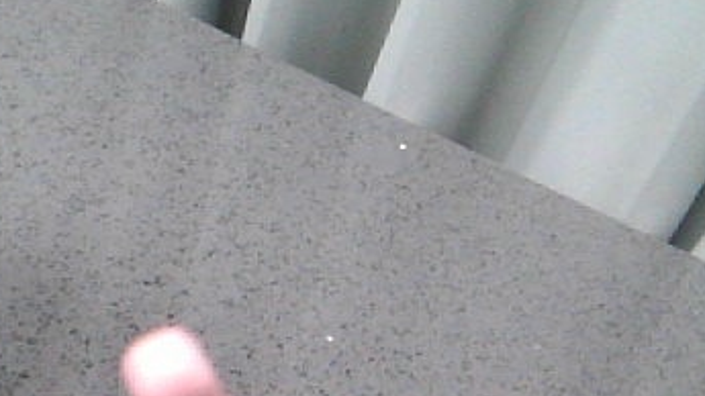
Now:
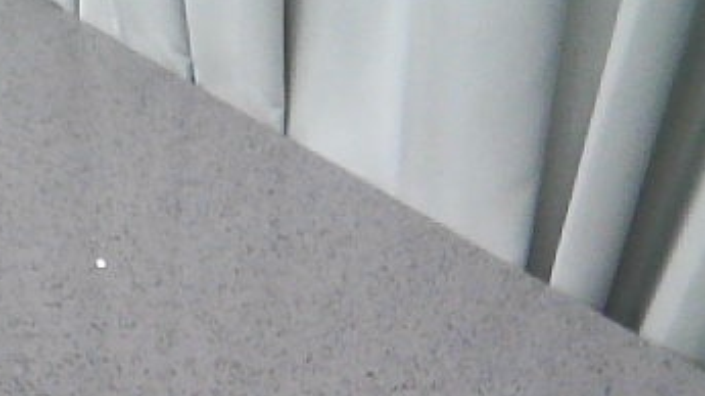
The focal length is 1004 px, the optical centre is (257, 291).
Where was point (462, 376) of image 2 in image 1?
[64, 53]
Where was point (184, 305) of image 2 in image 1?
out of view
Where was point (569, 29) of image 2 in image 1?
out of view
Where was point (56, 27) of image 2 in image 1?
out of view
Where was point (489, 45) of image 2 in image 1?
out of view
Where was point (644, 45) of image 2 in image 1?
out of view
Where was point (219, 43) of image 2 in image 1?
out of view
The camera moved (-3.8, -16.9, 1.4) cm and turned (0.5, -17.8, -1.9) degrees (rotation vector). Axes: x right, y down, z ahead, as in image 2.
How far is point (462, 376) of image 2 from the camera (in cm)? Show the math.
Same point in image 1: (64, 53)
Lens distortion: small
With the camera's turn undone = (64, 53) rotated by (-0.5, 17.8, 1.9) degrees = (387, 64)
Shift in y = 64 - 376 = -312 px
Pixels from centre = 64 - 291 = -227 px
Depth = (focal length × move down - pixels from centre × move ahead) / shift = (1004 × (-16.9) - (-227) × 1.4) / (-312) = (-16967.6 - (-317.8)) / (-312) = -16649.8 / (-312) = 53.4 cm
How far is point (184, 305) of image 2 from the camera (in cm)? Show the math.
Same point in image 1: out of view, so can't triangulate
Estimated depth ≈ 56.6 cm
